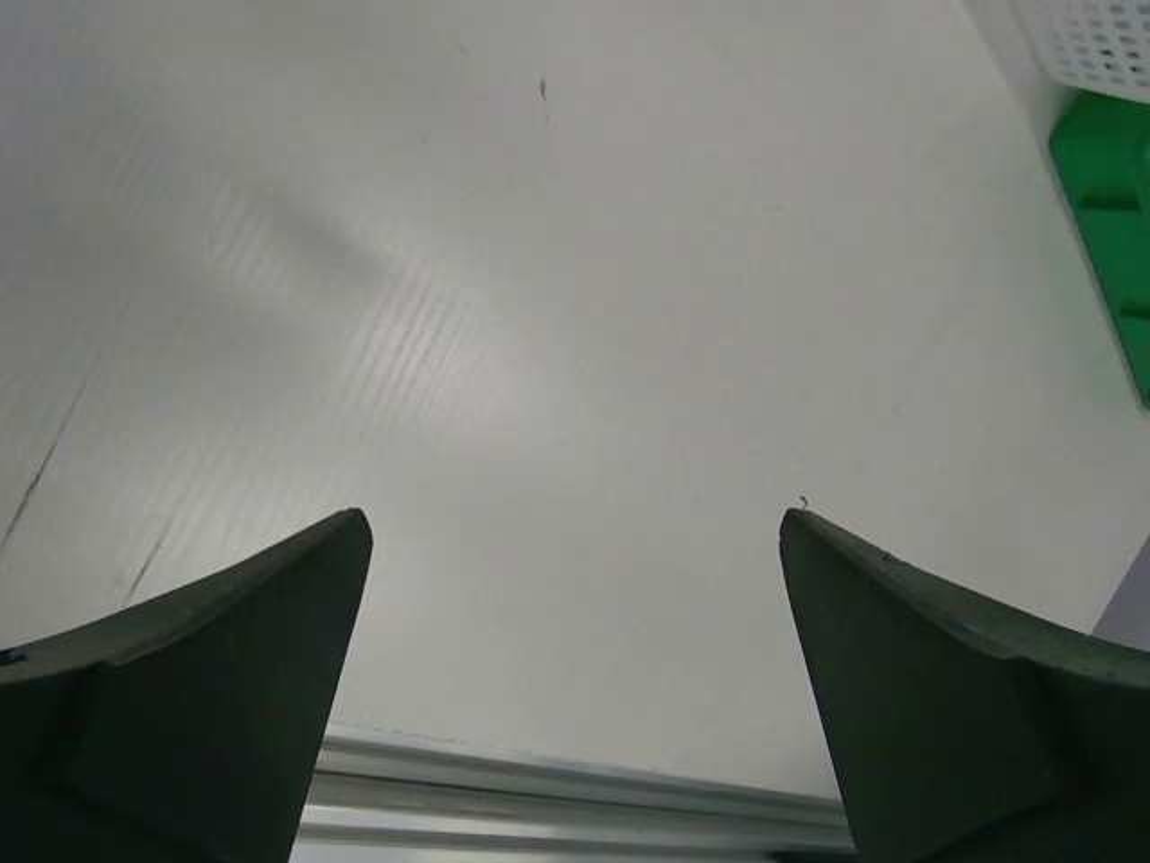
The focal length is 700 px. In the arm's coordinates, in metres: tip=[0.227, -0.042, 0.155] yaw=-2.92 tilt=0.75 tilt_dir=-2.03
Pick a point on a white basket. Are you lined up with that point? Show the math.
White basket: at (1068, 44)
Where the gripper would land if lowered straight down: (357, 386)
Gap right in the image ≈ 0.361 m
Gap up in the image ≈ 0.148 m
Image right, in the arm's axes = (cos(yaw), sin(yaw)) = (cos(-2.92), sin(-2.92)) = (-0.976, -0.220)
Image up, in the arm's axes = (-sin(yaw), cos(yaw)) = (0.220, -0.976)
Move = gap right · image right + gap up · image up = 0.361 · (-0.976, -0.220) + 0.148 · (0.220, -0.976) = (-0.320, -0.224) m
Target = tip + move = (0.227, -0.042) + (-0.320, -0.224) = (-0.093, -0.266) m
Distance to move = √((-0.320)² + (-0.224)²) = 0.391 m
Lined up (within 0.02 m)? 0.391 ≥ 0.02, so no
